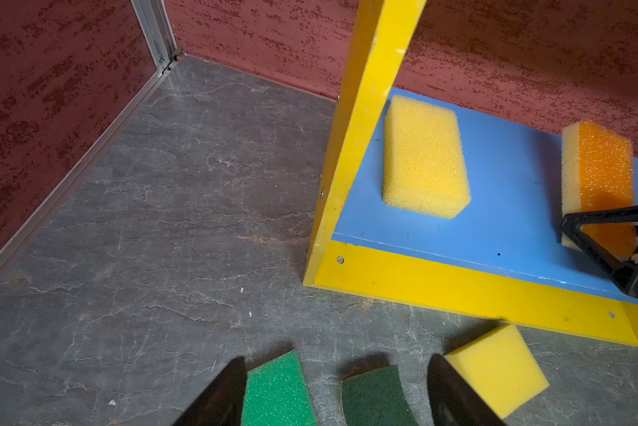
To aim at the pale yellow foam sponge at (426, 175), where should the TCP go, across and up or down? Needs 0.076 metres right and 0.025 metres up to point at the pale yellow foam sponge at (426, 175).
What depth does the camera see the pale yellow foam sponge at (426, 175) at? It's 0.217 metres away.
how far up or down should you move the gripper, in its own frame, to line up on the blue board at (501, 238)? The up/down move of the end effector in its own frame that lines it up with the blue board at (501, 238) is 0.029 metres down.
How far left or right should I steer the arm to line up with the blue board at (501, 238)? Something like 0.153 metres right.
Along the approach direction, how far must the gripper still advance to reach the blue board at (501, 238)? Close to 0.143 metres.
